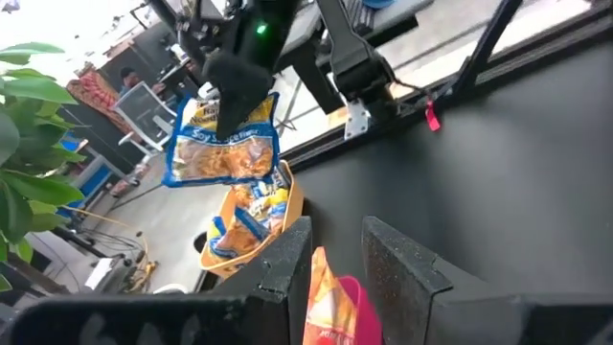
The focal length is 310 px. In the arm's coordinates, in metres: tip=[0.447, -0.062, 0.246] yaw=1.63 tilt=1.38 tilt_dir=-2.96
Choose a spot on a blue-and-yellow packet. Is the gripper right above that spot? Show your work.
Blue-and-yellow packet: at (207, 161)
Spot straight below the gripper: below the image
Offset right in the image ≈ -0.135 m
Offset up in the image ≈ 0.180 m
Image right, in the arm's axes = (cos(yaw), sin(yaw)) = (cos(1.63), sin(1.63)) = (-0.059, 0.998)
Image up, in the arm's axes = (-sin(yaw), cos(yaw)) = (-0.998, -0.059)
Move = offset right · image right + offset up · image up = -0.135 · (-0.059, 0.998) + 0.180 · (-0.998, -0.059) = (-0.172, -0.145) m
Goal = tip + move = (0.447, -0.062) + (-0.172, -0.145) = (0.275, -0.207) m
Length of the move = √((-0.172)² + (-0.145)²) = 0.225 m
Lined up (within 0.02 m)? 0.225 ≥ 0.02, so no
